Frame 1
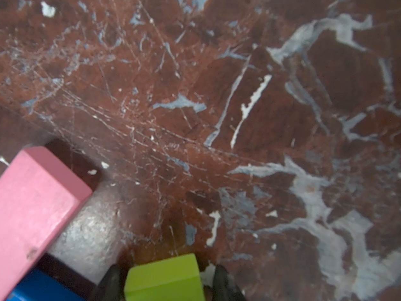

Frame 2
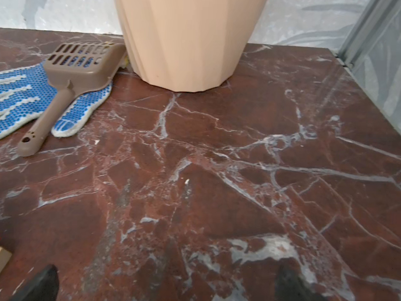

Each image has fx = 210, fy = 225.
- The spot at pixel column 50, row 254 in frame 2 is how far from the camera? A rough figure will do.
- Seen from the camera, the spot at pixel column 50, row 254 in frame 2 lies at a depth of 14 centimeters.
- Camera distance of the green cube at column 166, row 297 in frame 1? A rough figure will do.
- Looking through the camera, the green cube at column 166, row 297 in frame 1 is about 8 centimeters away.
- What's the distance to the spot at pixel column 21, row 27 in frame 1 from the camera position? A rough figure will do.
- The distance from the camera to the spot at pixel column 21, row 27 in frame 1 is 8 centimeters.
